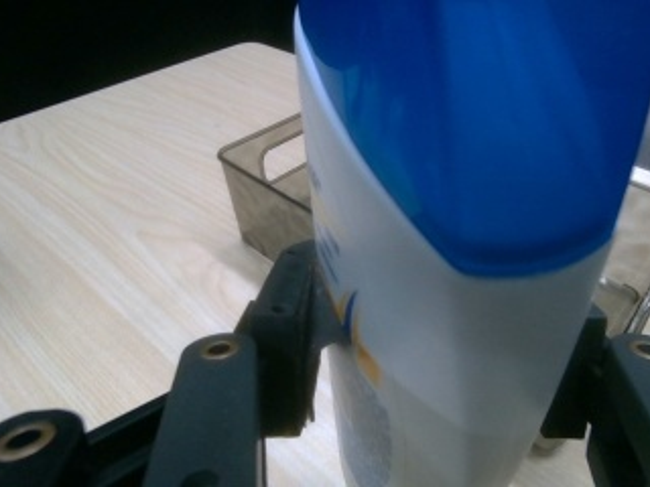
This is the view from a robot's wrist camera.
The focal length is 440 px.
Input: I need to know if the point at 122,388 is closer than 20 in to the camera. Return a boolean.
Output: true
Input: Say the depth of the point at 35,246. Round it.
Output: It's about 14 in away.
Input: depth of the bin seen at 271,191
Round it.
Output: About 10 in from the camera.
